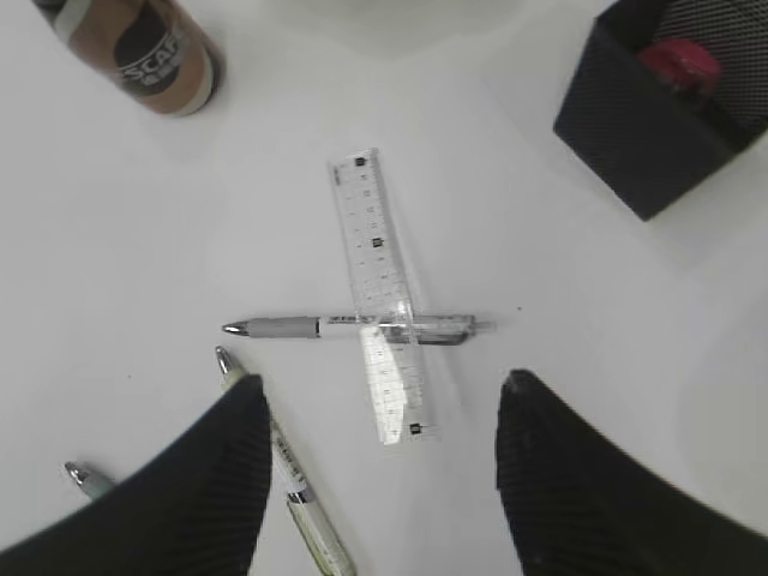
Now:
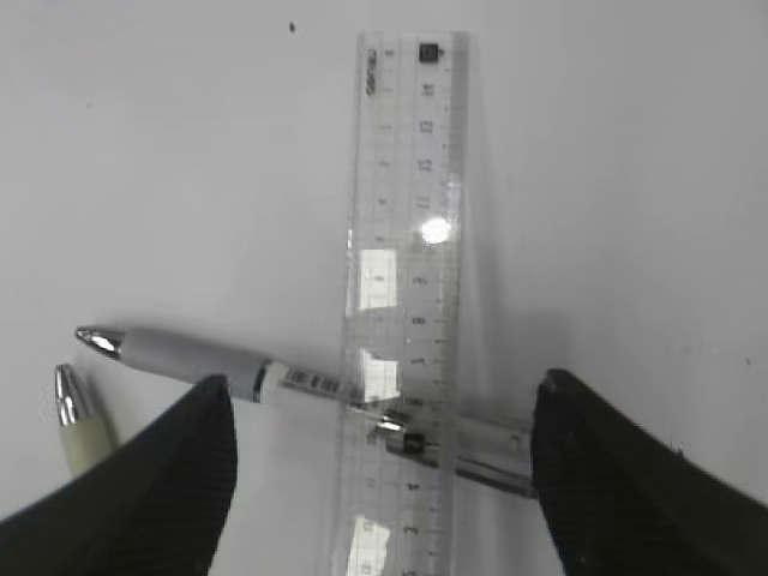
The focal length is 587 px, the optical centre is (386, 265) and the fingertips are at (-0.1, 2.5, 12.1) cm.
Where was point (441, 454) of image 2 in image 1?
[411, 336]
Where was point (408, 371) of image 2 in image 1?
[385, 299]
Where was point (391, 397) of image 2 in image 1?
[381, 314]
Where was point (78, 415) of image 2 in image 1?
[228, 368]
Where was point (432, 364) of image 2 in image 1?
[395, 293]
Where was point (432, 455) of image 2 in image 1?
[406, 337]
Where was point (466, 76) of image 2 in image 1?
[379, 167]
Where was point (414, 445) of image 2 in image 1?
[397, 331]
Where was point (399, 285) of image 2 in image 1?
[371, 263]
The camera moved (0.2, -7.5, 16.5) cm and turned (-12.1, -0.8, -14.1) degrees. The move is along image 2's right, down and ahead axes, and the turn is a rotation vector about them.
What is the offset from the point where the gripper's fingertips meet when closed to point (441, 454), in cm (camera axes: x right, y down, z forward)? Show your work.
In image 1: (411, 336)
Lens distortion: small
Without the rotation = (411, 336) rotated by (12.1, 0.8, 14.1) degrees = (416, 218)
Disparity in y = 218 - 454 = -236 px
Pixels from centre = 218 - 265 = -47 px
Depth = (focal length · move down - pixels from centre · move ahead) / disparity = (587 · (-7.5) - (-47) · 16.5) / (-236) = (-4402.5 - (-775.5)) / (-236) = -3627 / (-236) = 15.4 cm
Right of the camera = (x - centre x) · depth / focal length = (441 - 386) · 15.4 / 587 = 1.4 cm
Down from the camera = (y - centre y) · depth / focal length = (454 - 265) · 15.4 / 587 = 5.0 cm
From the fingertips = (right, down, depth) - fingertips = (1.4, 5.0, 15.4) - (-0.1, 2.5, 12.1) = (1.5, 2.5, 3.3) cm
Between the fingers? no
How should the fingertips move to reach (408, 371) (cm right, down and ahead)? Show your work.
In image 1: (385, 299)
Lens distortion: small
Without the rotation = (385, 299) rotated by (12.1, 0.8, 14.1) degrees = (400, 175)
Disparity in y = 175 - 371 = -196 px
Pixels from centre = 175 - 265 = -90 px
Depth = (focal length · move down - pixels from centre · move ahead) / disparity = (587 · (-7.5) - (-90) · 16.5) / (-196) = (-4402.5 - (-1485)) / (-196) = -2917.5 / (-196) = 14.9 cm
Right of the camera = (x - centre x) · depth / focal length = (408 - 386) · 14.9 / 587 = 0.6 cm
Down from the camera = (y - centre y) · depth / focal length = (371 - 265) · 14.9 / 587 = 2.7 cm
From the fingertips = (right, down, depth) - fingertips = (0.6, 2.7, 14.9) - (-0.1, 2.5, 12.1) = (0.7, 0.2, 2.8) cm
Between the fingers? no
